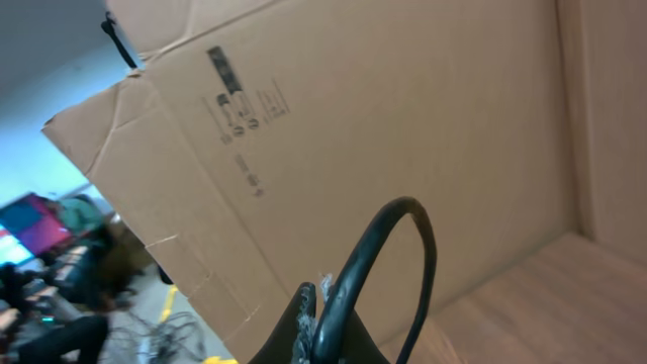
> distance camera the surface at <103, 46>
~2805 mm
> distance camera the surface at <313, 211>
~575 mm
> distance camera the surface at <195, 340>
~2230 mm
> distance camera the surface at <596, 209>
~642 mm
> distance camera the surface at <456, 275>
~712 mm
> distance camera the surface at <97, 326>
~1471 mm
